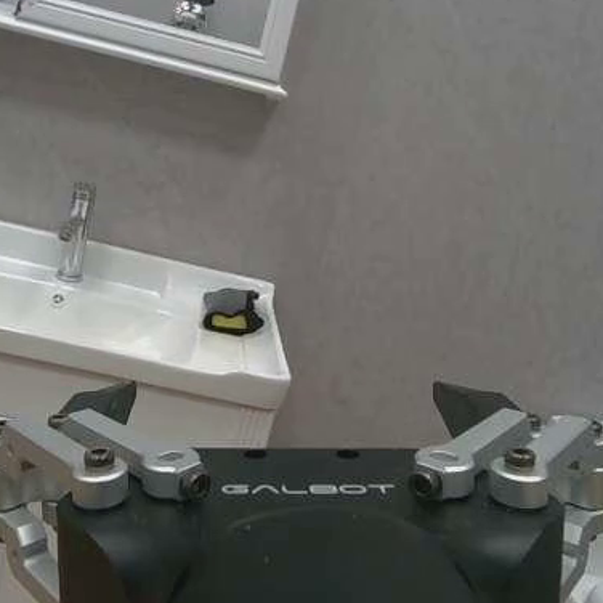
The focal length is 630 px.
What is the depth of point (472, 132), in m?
1.27
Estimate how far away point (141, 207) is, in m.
1.27
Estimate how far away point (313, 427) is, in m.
1.38
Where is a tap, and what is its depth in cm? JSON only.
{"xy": [76, 230], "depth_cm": 118.5}
